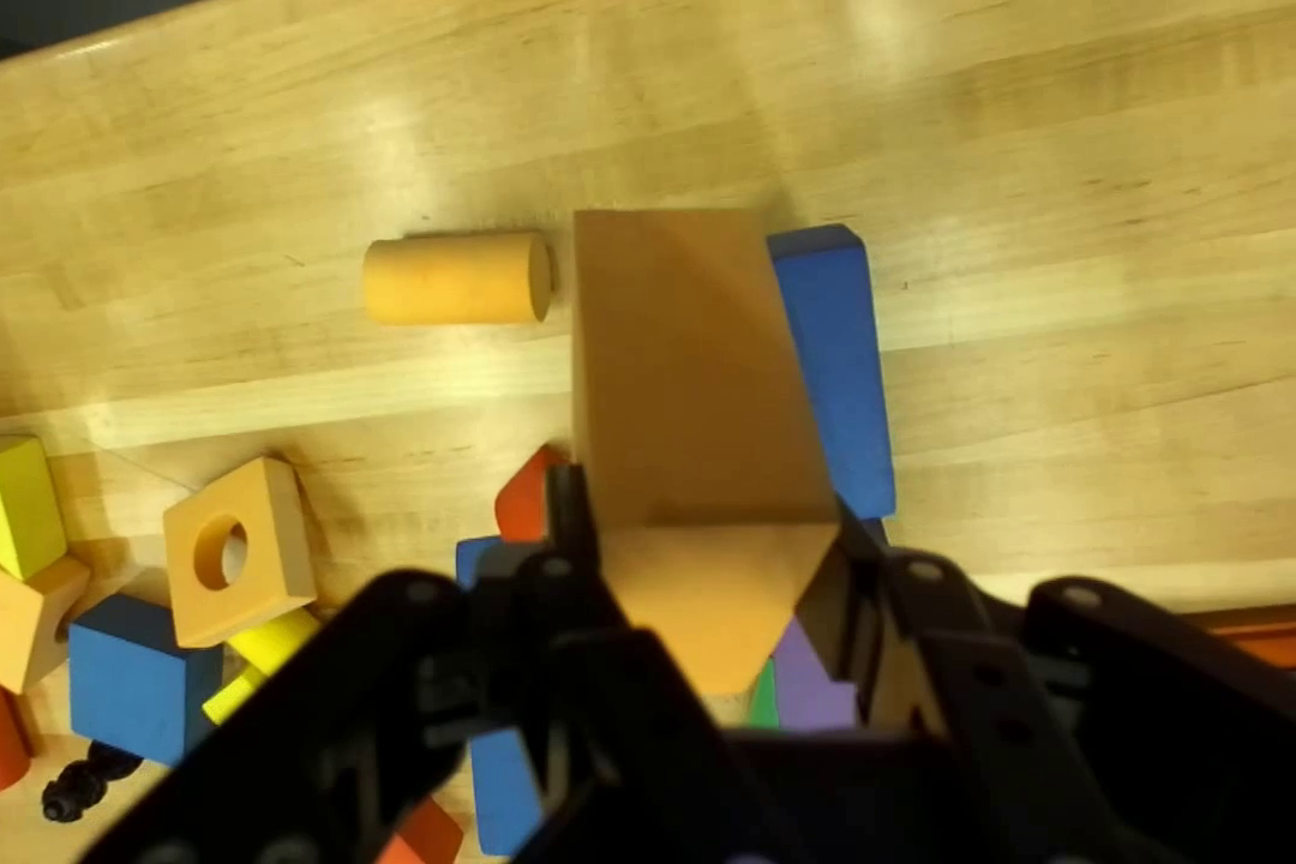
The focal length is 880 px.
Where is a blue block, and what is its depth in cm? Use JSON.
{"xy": [142, 679], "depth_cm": 48.4}
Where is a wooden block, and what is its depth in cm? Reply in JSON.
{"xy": [249, 499], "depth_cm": 43.6}
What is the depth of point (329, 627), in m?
0.11
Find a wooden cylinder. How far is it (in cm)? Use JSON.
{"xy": [441, 280], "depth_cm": 36.9}
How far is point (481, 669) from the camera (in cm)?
11.5
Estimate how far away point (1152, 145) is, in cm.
32.5
